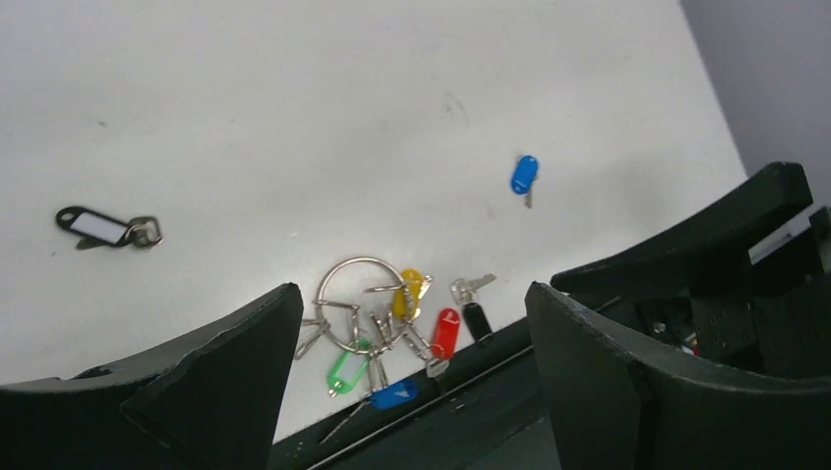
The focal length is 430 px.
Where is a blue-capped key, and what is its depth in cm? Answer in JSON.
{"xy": [399, 394], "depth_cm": 37.4}
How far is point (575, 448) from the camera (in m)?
0.105
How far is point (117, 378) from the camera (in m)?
0.066
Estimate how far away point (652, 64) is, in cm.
60.7
